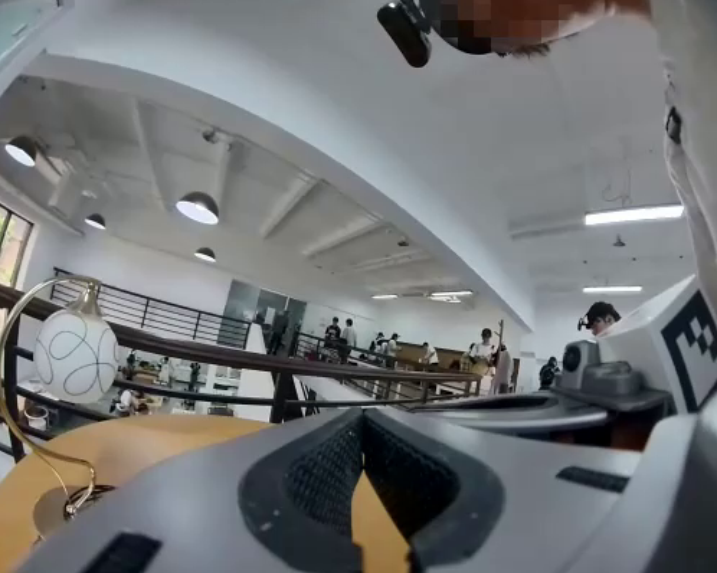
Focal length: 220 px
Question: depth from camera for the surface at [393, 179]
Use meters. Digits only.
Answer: 1.57

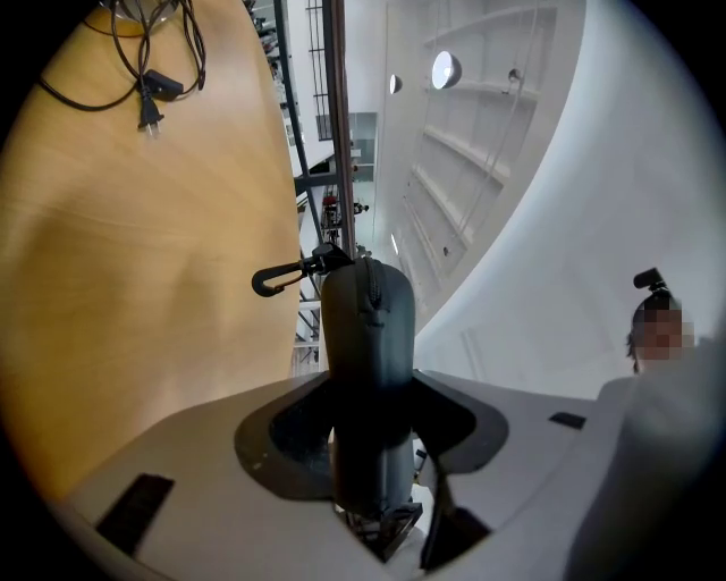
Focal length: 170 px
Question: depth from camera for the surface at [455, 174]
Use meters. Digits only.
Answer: 3.22

